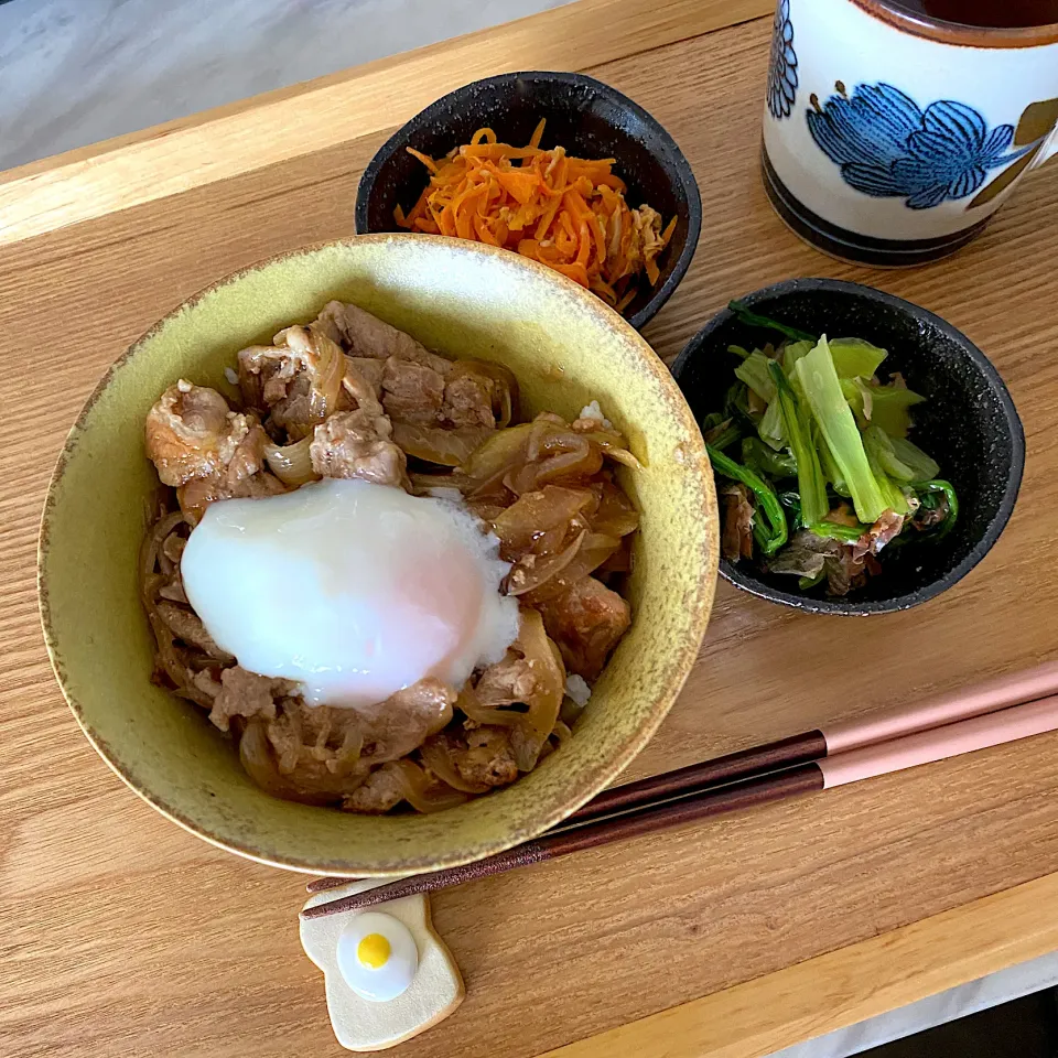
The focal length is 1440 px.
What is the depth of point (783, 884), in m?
0.366
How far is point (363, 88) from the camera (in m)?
0.459
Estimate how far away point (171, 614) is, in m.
0.346
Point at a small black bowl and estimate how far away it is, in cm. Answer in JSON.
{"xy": [940, 428], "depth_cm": 38.4}
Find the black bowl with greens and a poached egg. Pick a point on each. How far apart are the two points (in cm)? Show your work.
Black bowl with greens: at (851, 444), depth ≈ 36.5 cm
Poached egg: at (349, 587), depth ≈ 33.7 cm
Gap across the image ≈ 12.8 cm
Depth gap = 36.5 - 33.7 = 2.8 cm
Total distance = √(gap across the image² + depth gap²) = √(12.8² + 2.8²) = 13.1 cm
